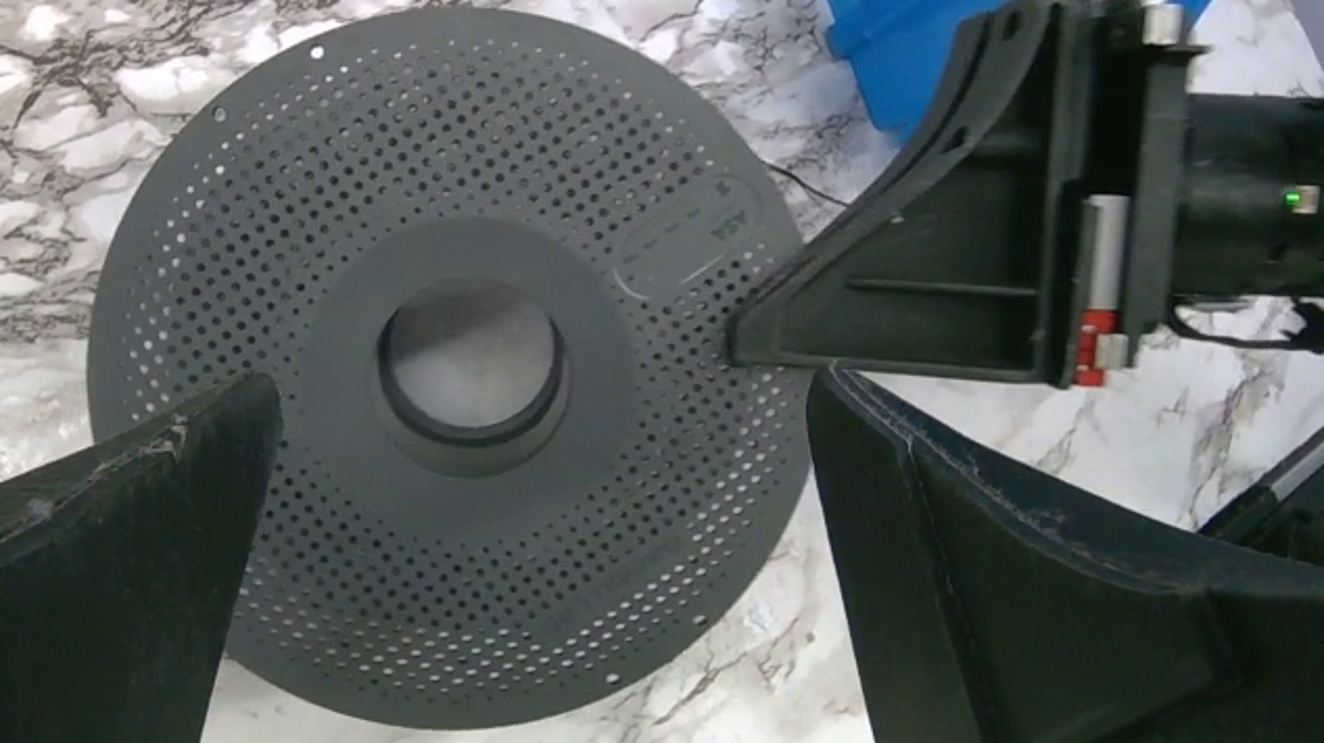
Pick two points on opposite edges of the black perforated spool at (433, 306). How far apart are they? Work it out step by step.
Actual size ≈ 19.6 cm
Edges: (279, 57), (655, 666)
Size in the image = sqrt((655 - 279)^2 + (666 - 57)^2) = 716 px
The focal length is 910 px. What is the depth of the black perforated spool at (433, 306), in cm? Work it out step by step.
Depth = focal length * actual size / size in the image = 910 * 19.6 / 716 = 24.9 cm
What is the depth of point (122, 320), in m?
0.23
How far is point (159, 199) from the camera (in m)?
0.23
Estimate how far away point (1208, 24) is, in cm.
59.2
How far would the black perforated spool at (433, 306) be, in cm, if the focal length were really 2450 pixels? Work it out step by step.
Depth = focal length * actual size / size in the image = 2450 * 19.6 / 716 = 67.1 cm
